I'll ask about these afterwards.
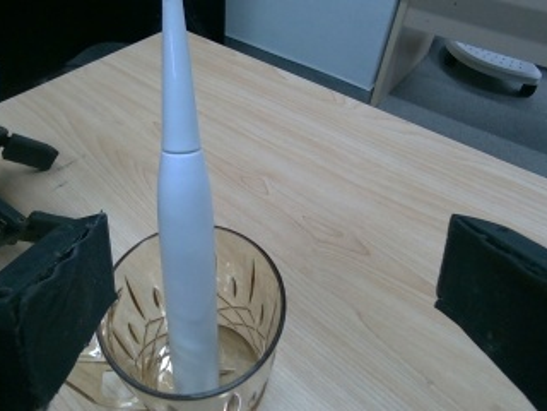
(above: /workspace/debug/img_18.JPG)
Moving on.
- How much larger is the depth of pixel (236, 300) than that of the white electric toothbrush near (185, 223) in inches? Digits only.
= 2.6
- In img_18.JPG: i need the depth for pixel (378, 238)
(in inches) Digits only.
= 12.0
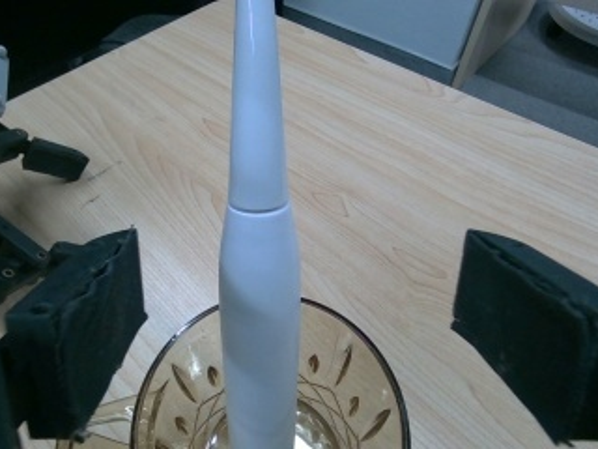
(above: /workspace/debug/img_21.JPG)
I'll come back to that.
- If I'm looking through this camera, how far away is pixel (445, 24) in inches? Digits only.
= 48.4
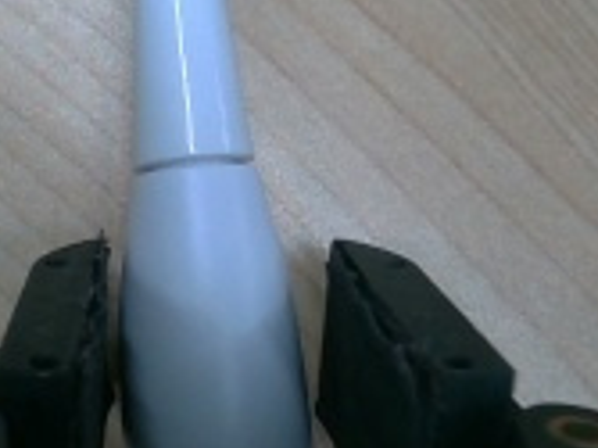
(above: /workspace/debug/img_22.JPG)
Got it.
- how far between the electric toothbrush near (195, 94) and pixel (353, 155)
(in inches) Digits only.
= 1.5
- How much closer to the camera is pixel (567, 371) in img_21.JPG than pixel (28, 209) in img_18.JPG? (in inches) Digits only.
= 8.8
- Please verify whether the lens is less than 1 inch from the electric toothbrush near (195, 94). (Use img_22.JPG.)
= No.
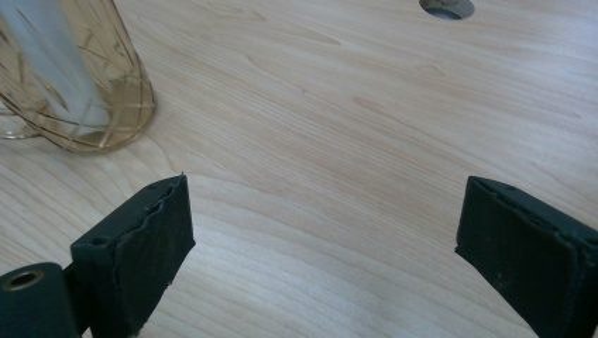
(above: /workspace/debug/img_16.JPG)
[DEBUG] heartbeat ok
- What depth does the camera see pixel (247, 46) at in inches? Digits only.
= 9.7
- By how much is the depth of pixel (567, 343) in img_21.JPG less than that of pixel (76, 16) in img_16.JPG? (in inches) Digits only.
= 3.2
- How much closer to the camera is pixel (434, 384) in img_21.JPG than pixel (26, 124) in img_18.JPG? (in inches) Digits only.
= 5.8
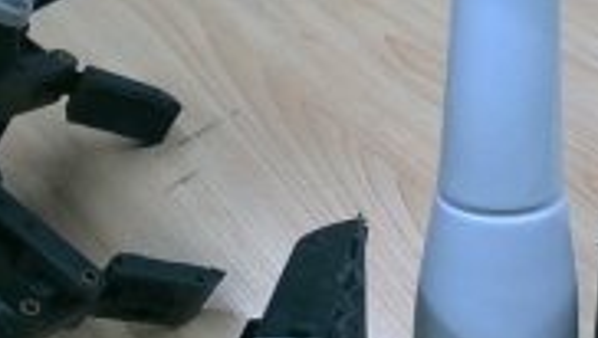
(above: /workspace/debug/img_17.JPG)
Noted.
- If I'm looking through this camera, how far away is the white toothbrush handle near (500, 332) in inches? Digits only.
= 3.1
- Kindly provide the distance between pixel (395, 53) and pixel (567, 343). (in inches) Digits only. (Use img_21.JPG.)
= 56.8
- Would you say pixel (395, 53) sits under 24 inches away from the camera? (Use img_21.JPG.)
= No.
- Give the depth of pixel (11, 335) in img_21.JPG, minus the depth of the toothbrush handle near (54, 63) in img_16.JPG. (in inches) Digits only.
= -3.9
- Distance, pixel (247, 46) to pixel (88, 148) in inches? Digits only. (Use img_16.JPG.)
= 5.4
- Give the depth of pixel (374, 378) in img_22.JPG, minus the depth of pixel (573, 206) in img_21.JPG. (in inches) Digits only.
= -8.5
